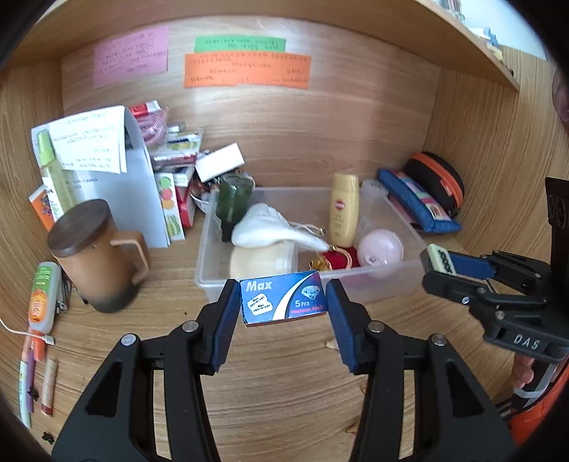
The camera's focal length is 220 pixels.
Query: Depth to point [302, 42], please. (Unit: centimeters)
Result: 26.2 cm
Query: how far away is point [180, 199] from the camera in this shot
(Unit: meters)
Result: 0.286 m
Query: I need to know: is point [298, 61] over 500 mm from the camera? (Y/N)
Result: N
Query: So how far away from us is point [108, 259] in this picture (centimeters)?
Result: 16.9 cm
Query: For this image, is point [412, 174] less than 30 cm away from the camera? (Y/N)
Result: N
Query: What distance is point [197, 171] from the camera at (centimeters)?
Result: 30.3 cm
